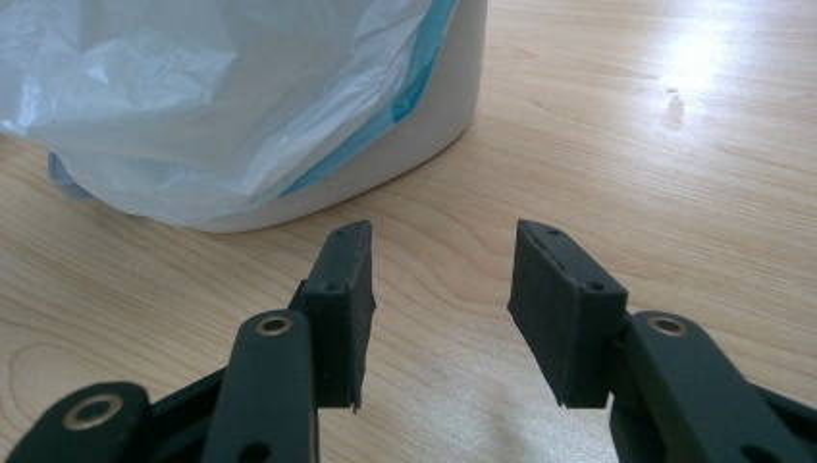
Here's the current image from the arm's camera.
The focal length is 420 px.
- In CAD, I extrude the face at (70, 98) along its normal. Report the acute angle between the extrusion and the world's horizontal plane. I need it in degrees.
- 41 deg.
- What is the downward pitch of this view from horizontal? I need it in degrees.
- 50 deg.
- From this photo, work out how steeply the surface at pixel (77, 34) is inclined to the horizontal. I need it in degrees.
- 67 deg.
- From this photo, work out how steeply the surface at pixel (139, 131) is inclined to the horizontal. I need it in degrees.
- 85 deg.
